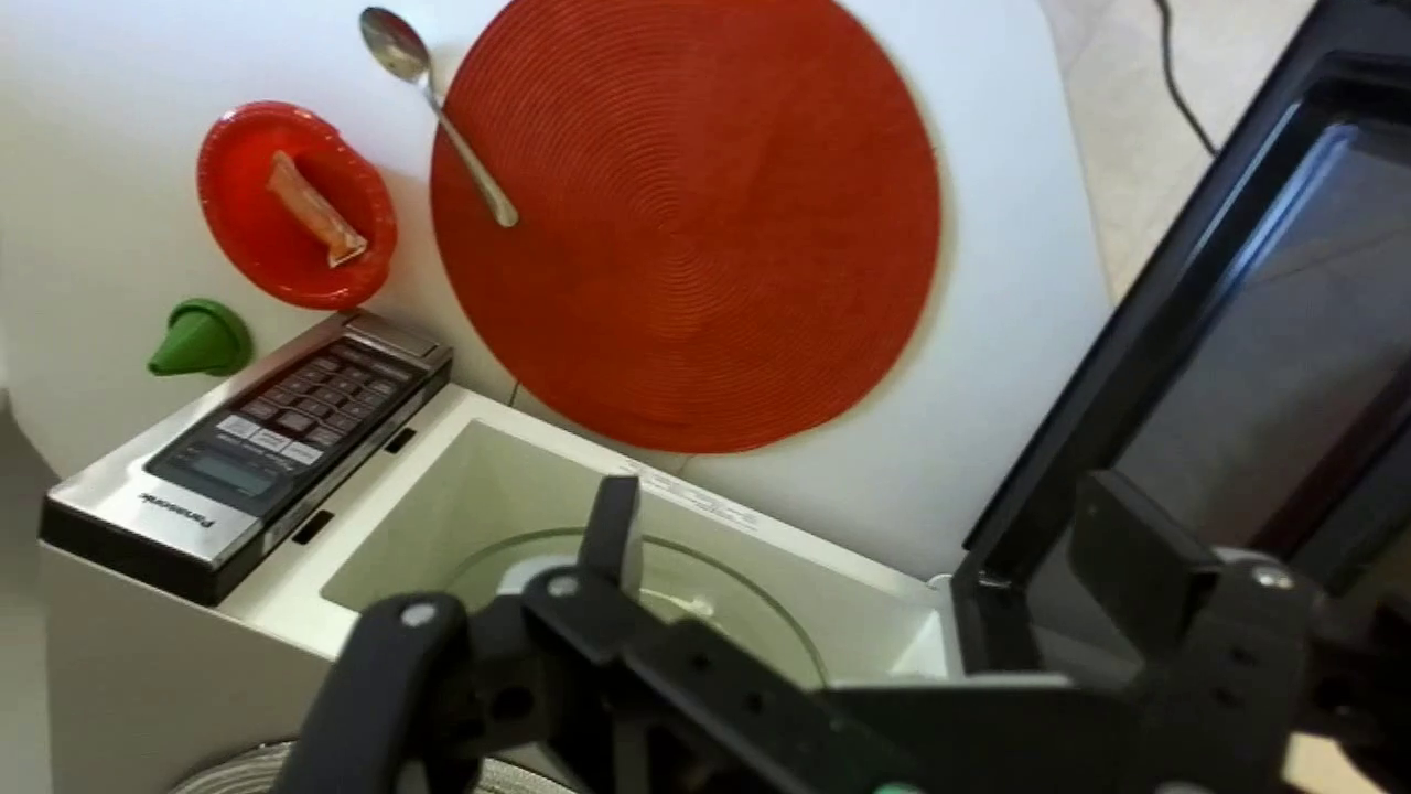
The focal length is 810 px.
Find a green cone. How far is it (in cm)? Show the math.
Location: (198, 340)
Edge pixels: (200, 374), (201, 299)
Span in the image = sqrt((201 - 200)**2 + (374 - 299)**2) = 75 px
Actual span ~ 6.4 cm
Distance = focal length * actual span / span in the image = 810 * 6.4 / 75 = 69.1 cm
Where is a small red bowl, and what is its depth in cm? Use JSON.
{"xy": [247, 211], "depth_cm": 60.8}
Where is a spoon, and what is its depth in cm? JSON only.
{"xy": [469, 156], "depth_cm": 58.3}
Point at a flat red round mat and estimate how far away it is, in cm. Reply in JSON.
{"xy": [707, 220], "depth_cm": 58.1}
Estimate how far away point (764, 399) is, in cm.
63.7
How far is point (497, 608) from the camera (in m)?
0.119
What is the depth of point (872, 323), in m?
0.595
